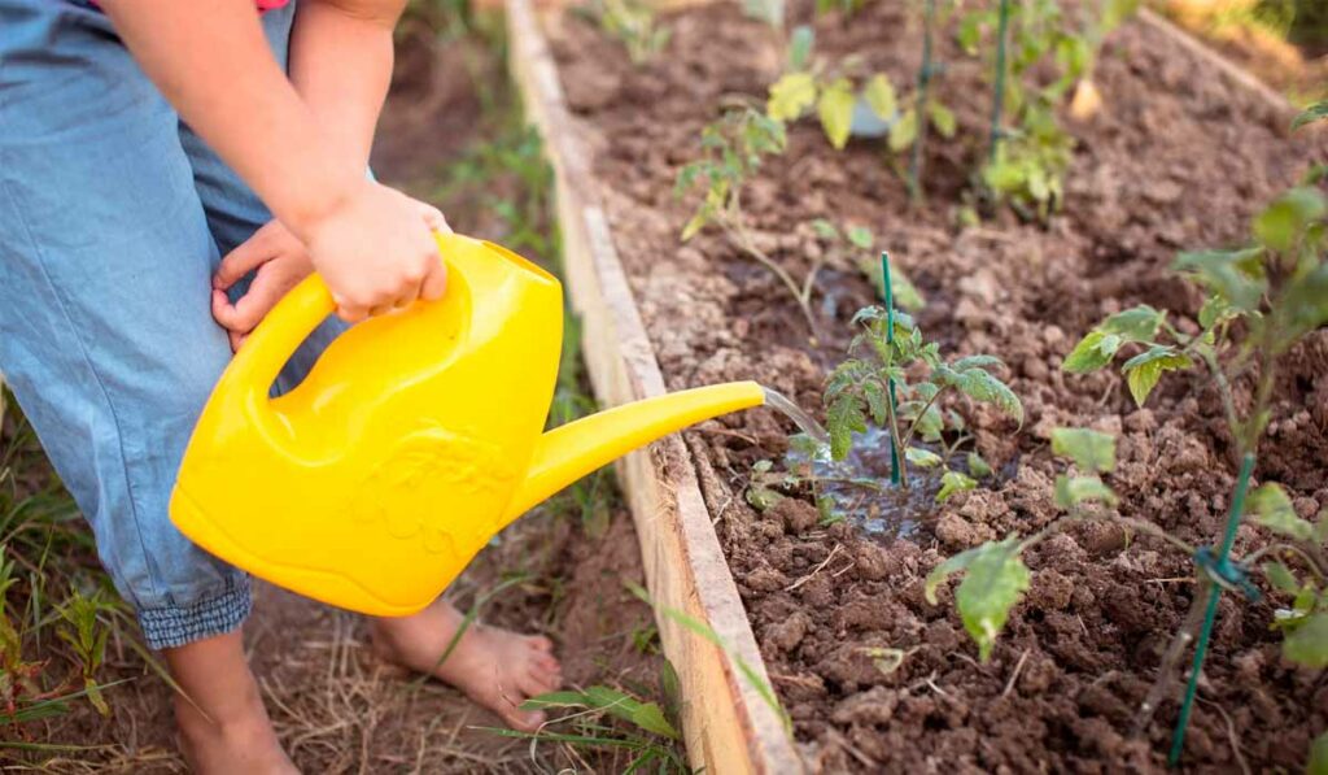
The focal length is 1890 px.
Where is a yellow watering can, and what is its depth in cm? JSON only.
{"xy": [401, 435], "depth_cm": 119.6}
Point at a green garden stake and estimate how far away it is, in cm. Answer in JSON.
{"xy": [1211, 609], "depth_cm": 114.6}
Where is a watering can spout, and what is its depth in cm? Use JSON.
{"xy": [621, 438], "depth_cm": 128.2}
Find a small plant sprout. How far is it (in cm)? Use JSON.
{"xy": [725, 191], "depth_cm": 168.0}
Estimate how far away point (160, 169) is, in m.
1.213
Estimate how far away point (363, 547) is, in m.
1.218
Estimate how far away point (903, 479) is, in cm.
142.2
